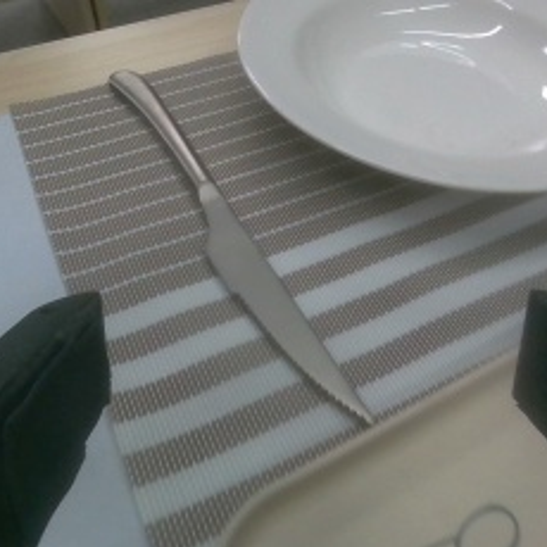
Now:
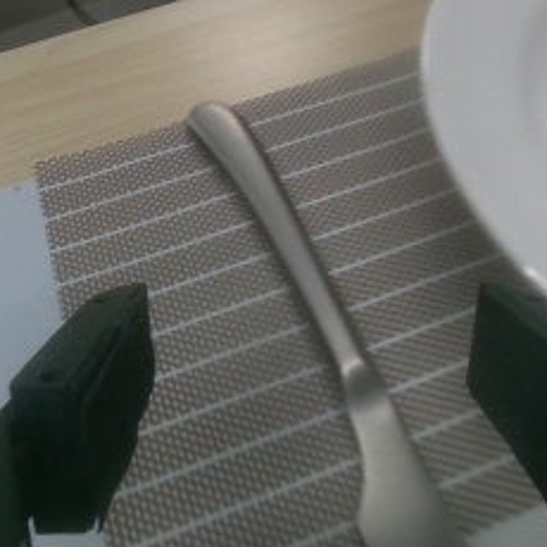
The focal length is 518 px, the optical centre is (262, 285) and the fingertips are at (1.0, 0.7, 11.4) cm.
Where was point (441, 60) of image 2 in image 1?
[249, 37]
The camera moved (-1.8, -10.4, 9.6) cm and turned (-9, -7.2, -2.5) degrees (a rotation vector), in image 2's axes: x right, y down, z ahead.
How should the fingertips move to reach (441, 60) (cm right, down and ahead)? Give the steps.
Same point in image 1: (249, 37)
Lens distortion: small
Without the rotation = (249, 37) rotated by (9, 7.2, 2.5) degrees = (330, -73)
Shift in y = -73 - 60 = -133 px
Pixels from centre = -73 - 285 = -358 px
Depth = (focal length * move down - pixels from centre * move ahead) / shift = (518 * (-10.4) - (-358) * 9.6) / (-133) = (-5387.2 - (-3436.8)) / (-133) = -1950.4 / (-133) = 14.7 cm
Right of the camera = (x - centre x) * depth / focal length = (441 - 262) * 14.7 / 518 = 5.1 cm
Down from the camera = (y - centre y) * depth / focal length = (60 - 285) * 14.7 / 518 = -6.4 cm
From the fingertips = (right, down, depth) - fingertips = (5.1, -6.4, 14.7) - (1.0, 0.7, 11.4) = (4.1, -7.1, 3.3) cm
Would closing now pinch that exact spot? no
